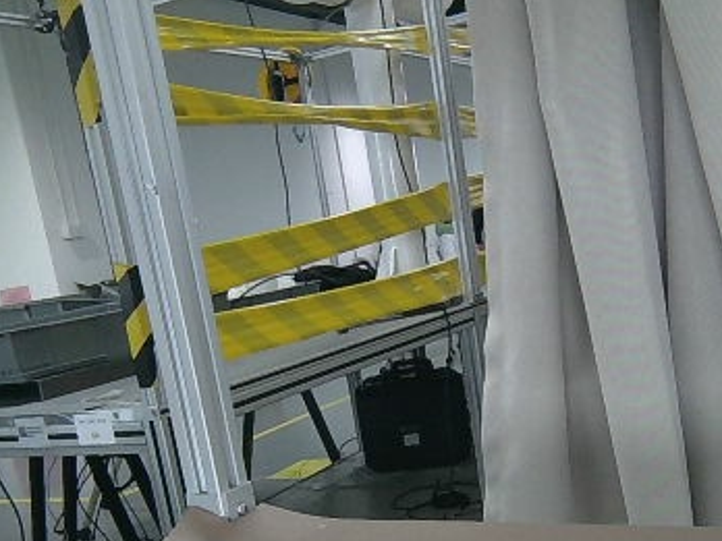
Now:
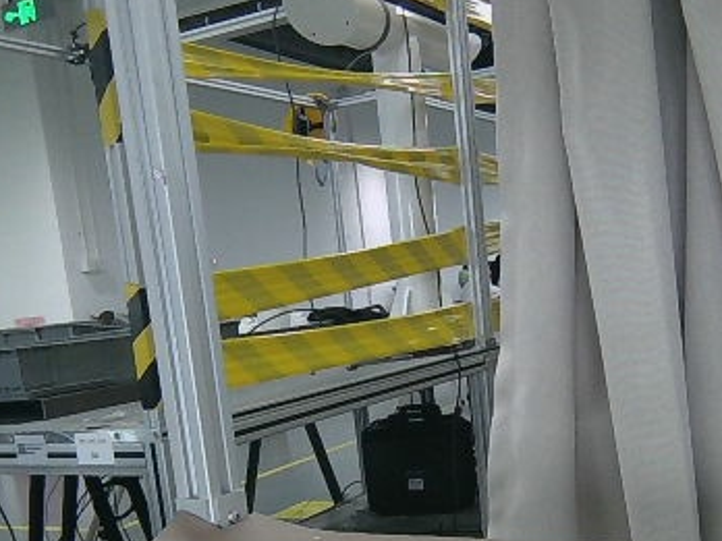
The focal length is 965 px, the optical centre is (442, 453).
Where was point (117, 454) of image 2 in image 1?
[117, 434]
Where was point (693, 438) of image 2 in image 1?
[680, 397]
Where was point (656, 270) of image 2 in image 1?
[637, 235]
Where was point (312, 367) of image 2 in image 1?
[303, 335]
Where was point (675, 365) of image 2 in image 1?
[659, 328]
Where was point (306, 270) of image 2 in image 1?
[291, 237]
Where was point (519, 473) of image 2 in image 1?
[512, 438]
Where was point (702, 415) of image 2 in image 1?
[687, 375]
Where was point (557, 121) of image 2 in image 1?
[533, 89]
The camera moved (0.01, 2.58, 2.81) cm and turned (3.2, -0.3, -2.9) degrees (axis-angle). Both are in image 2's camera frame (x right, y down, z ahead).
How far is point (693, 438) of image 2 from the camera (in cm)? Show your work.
In image 1: (680, 397)
Lens distortion: small
Corrected for the turn = (680, 397) rotated by (-3.2, 0.3, 2.9) degrees = (686, 463)
Parallax in y = 463 - 438 = 25 px
Pixels from centre = 463 - 453 = 10 px
Depth = (focal length * move down - pixels from centre * move ahead) / parallax = (965 * 2.58 - 10 * 2.81) / 25 = (2489.7 - 28.1) / 25 = 2461.6 / 25 = 98.5 cm
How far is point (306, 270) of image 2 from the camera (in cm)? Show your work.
In image 1: (291, 237)
Lens distortion: small
Corrected for the turn = (291, 237) rotated by (-3.2, 0.3, 2.9) degrees = (307, 286)
Parallax in y = 286 - 270 = 16 px
Pixels from centre = 286 - 453 = -167 px
Depth = (focal length * move down - pixels from centre * move ahead) / parallax = (965 * 2.58 - (-167) * 2.81) / 16 = (2489.7 - (-469.27)) / 16 = 2958.97 / 16 = 184.9 cm
